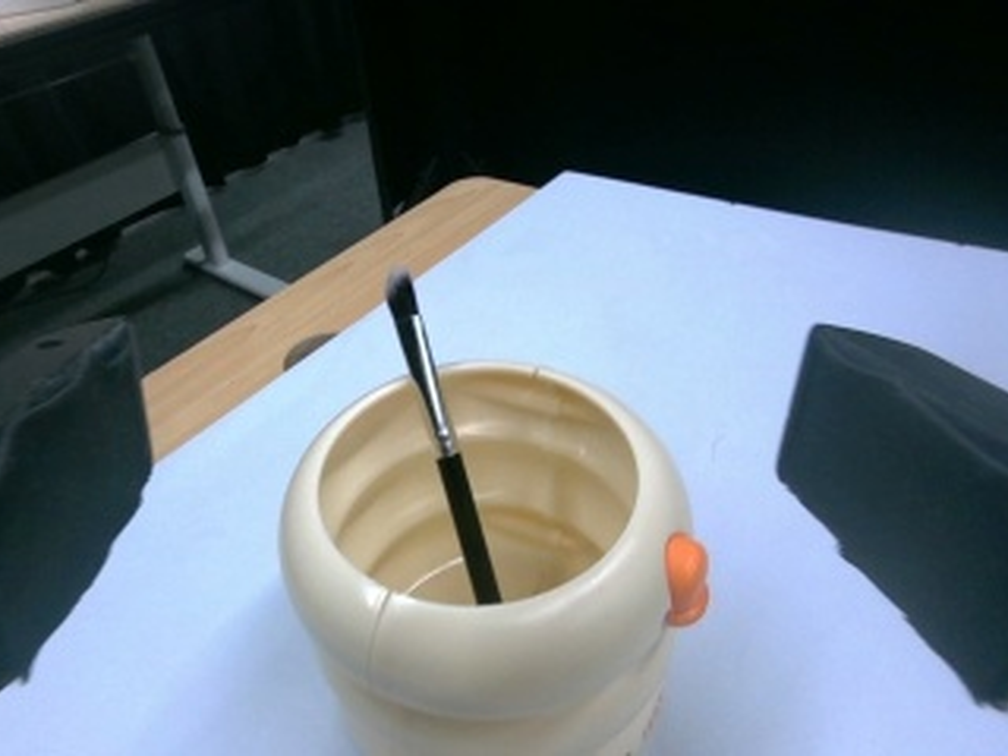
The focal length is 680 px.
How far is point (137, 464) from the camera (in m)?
0.088
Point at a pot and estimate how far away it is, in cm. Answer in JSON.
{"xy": [489, 647], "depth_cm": 13.9}
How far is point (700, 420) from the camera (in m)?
0.304
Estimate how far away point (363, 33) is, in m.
1.270
